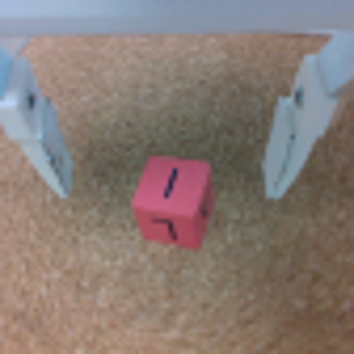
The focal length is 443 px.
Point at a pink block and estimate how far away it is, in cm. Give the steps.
Position in the image: (170, 200)
Edge pixels: (165, 243), (177, 160)
Span in pixels = √((177 − 165)² + (243 − 160)²) = 84 px
Actual span ≈ 4.7 cm
Distance from the camera = focal length × actual span ÷ span in pixels = 443 × 4.7 ÷ 84 = 24.8 cm
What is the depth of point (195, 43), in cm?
35.8
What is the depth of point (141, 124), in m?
0.313
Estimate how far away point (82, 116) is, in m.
0.325
